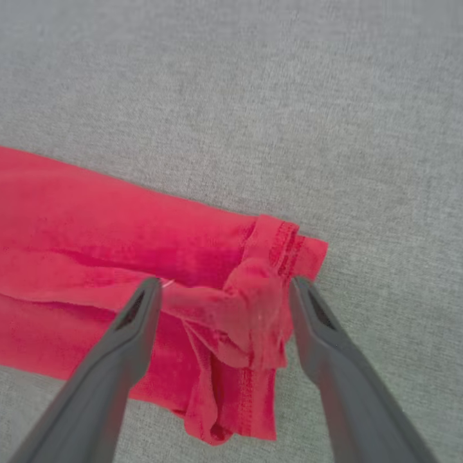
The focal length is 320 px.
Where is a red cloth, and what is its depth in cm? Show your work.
Location: (33, 238)
Opposite edges: (16, 367), (69, 165)
Apparent span = √((69 − 16)² + (367 − 165)²) = 209 px
Actual span ≈ 12.3 cm
Depth = focal length × actual span ÷ apparent span = 320 × 12.3 ÷ 209 = 18.8 cm
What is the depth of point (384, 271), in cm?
16.3
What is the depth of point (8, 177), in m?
0.193
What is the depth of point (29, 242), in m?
0.184
